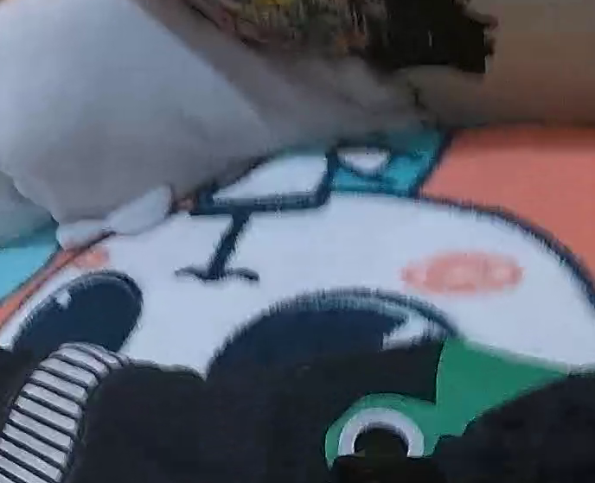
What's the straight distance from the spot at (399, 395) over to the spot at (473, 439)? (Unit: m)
0.031 m.

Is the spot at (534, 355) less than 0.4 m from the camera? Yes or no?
Yes.

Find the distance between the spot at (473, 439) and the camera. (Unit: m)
0.120 m.

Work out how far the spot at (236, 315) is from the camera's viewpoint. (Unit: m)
0.229 m.

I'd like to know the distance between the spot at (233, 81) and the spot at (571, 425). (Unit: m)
0.272 m.

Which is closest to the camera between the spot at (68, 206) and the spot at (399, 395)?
The spot at (399, 395).

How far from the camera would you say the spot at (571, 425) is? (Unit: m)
0.109 m.

